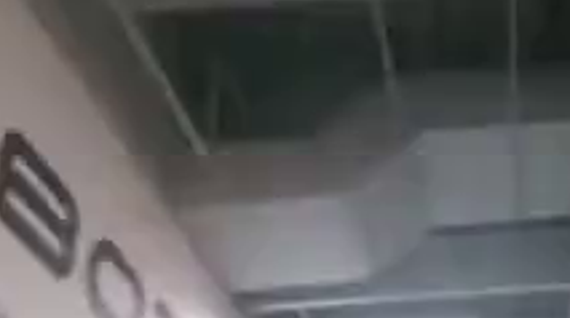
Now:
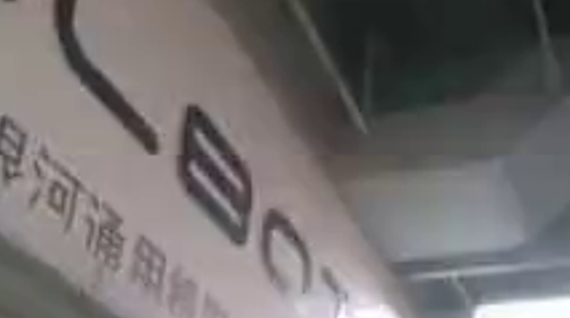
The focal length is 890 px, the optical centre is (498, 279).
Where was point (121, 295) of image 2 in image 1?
out of view
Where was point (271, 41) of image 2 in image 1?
[105, 65]
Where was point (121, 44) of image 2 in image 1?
out of view
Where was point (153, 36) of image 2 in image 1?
out of view
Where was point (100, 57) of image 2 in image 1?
out of view
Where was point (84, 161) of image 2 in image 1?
out of view
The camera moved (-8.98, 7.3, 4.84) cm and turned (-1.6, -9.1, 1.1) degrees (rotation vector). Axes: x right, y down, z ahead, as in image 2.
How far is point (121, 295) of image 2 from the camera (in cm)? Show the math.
In image 1: out of view, so can't triangulate
Estimated depth ≈ 305.5 cm
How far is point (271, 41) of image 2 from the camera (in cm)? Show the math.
In image 1: (105, 65)
Lens distortion: small
With the camera's turn undone = (105, 65) rotated by (1.6, 9.1, -1.1) degrees = (258, 57)
Parallax in y = 57 - 41 = 16 px
Pixels from centre = 57 - 279 = -222 px
Depth = (focal length · move down - pixels from centre · move ahead) / parallax = (890 · 7.3 - (-222) · 4.84) / 16 = (6497 - (-1074.48)) / 16 = 7571.48 / 16 = 473.2 cm
